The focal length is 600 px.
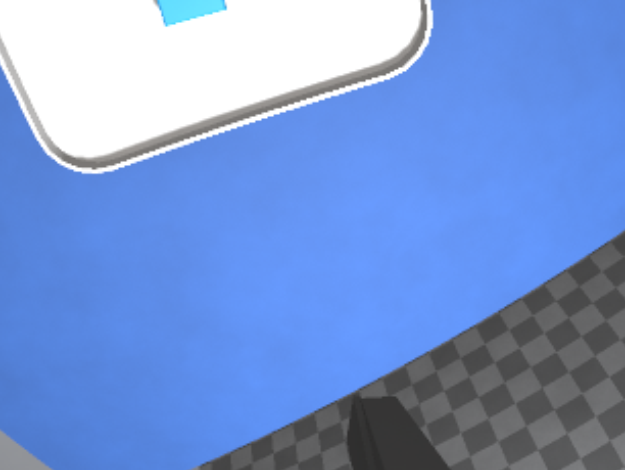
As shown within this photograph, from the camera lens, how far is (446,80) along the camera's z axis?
364 mm

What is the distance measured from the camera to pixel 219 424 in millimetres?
488

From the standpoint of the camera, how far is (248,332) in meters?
0.441

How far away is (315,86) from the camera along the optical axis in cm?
35.1

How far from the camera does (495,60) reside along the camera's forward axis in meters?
0.361

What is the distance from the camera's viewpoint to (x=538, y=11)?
0.348 meters

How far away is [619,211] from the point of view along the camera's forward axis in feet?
1.426
